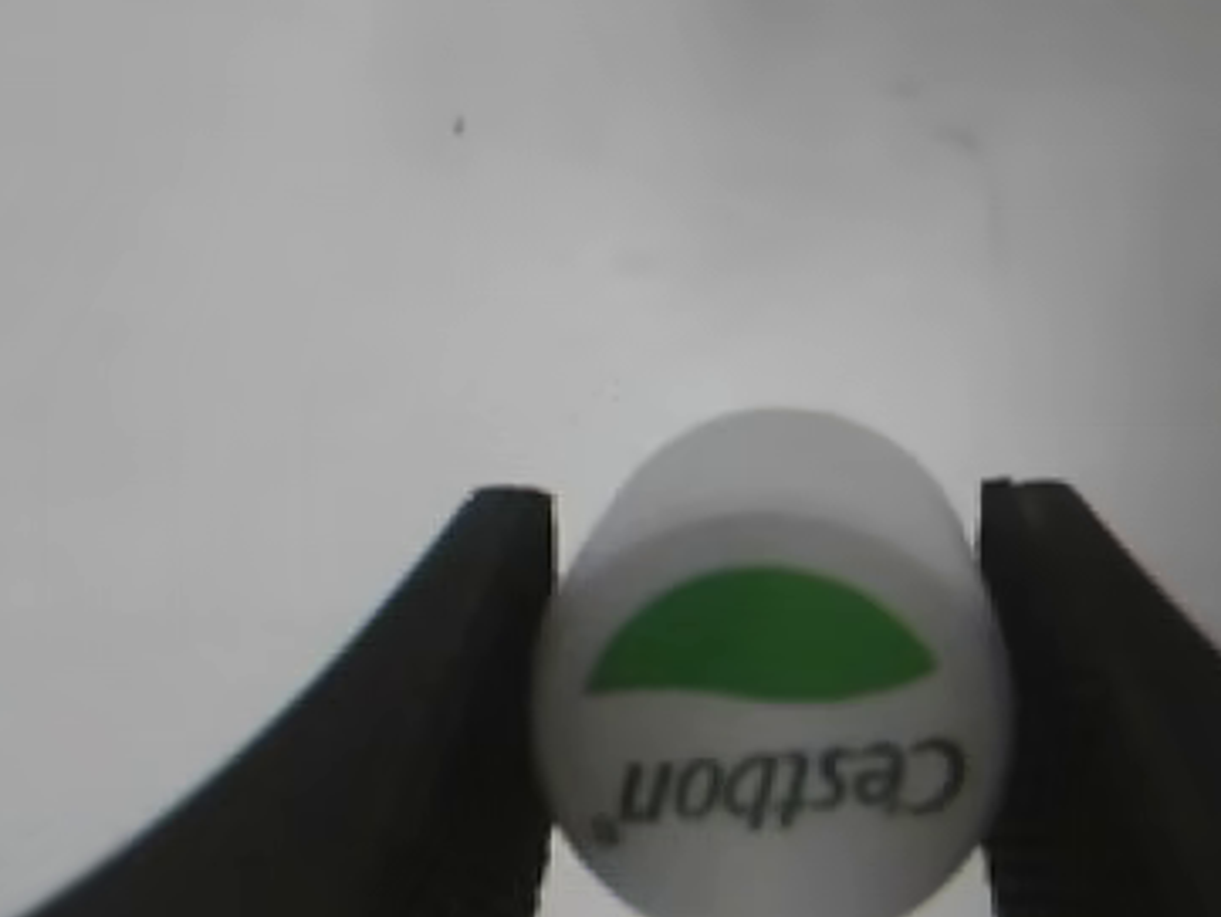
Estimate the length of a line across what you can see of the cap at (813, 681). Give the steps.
True size ≈ 2.9 cm
Edges: (536, 681), (1006, 681)
Size in pixels = 1006 - 536 = 470 px
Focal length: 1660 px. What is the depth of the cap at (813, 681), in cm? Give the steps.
Distance = focal length × true size / size in pixels = 1660 × 2.9 / 470 = 10.2 cm
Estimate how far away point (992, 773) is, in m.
0.105
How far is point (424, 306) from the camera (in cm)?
20.1
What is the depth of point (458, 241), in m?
0.198
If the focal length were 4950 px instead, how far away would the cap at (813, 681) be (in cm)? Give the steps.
Distance = focal length × true size / size in pixels = 4950 × 2.9 / 470 = 30.5 cm
